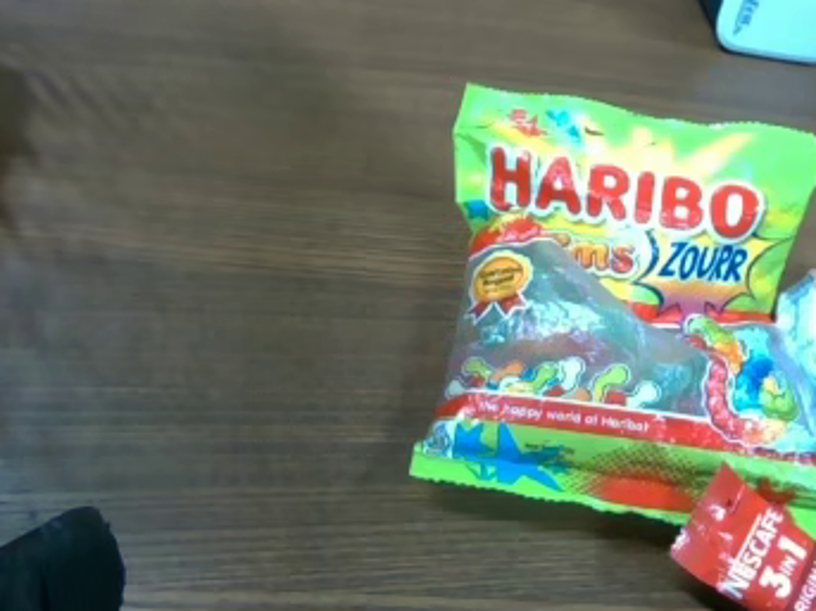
the packet located at (669, 200) along-axis distance ahead of gripper	8.0 inches.
side shift to align with the packet located at (669, 200)	Right: 2.2 inches.
